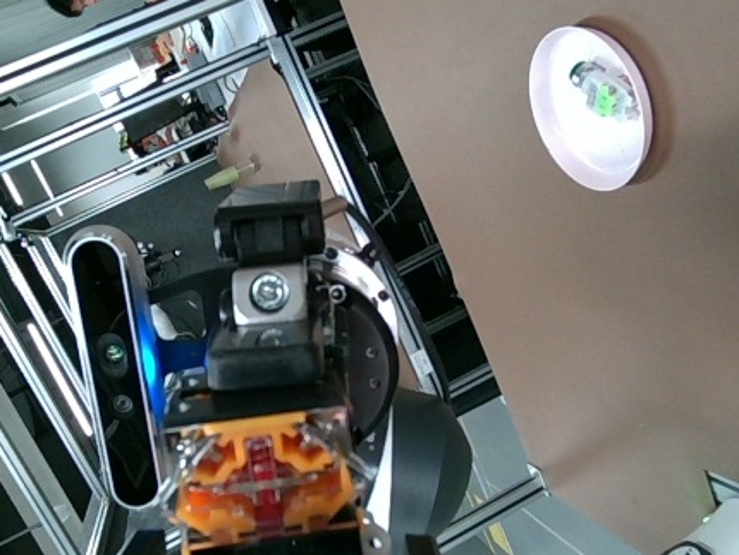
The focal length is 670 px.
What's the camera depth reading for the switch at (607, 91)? Around 28 inches.
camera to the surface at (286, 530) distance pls Around 6 inches.
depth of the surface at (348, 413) Around 6 inches.
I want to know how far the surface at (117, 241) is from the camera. Around 10 inches.
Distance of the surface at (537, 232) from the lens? Around 39 inches.
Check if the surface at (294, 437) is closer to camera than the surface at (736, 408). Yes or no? Yes.
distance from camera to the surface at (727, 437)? Around 31 inches.
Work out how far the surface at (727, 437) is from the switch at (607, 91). Around 17 inches.
